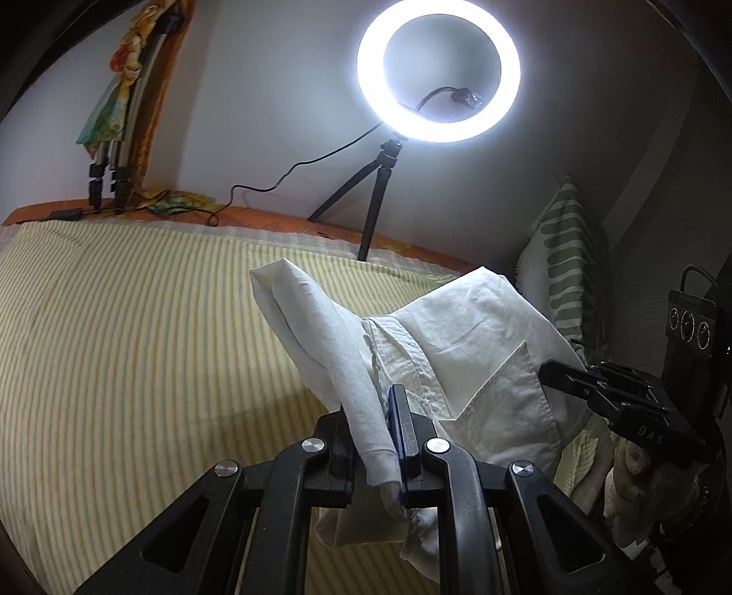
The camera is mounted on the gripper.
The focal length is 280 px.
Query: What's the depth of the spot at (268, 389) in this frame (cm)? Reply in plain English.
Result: Looking through the camera, the spot at (268, 389) is about 23.2 centimeters away.
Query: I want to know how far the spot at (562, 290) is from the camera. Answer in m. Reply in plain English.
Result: Looking through the camera, the spot at (562, 290) is about 0.637 meters away.
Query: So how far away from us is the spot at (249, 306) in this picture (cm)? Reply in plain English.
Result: Relative to the camera, the spot at (249, 306) sits at a depth of 28.1 centimeters.
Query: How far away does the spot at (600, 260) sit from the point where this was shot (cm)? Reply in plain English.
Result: The depth of the spot at (600, 260) is 70.8 centimeters.
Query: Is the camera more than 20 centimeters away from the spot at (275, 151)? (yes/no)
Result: yes
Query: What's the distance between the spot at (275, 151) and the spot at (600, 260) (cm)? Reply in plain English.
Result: The vector from the spot at (275, 151) to the spot at (600, 260) has a length of 99.7 centimeters.
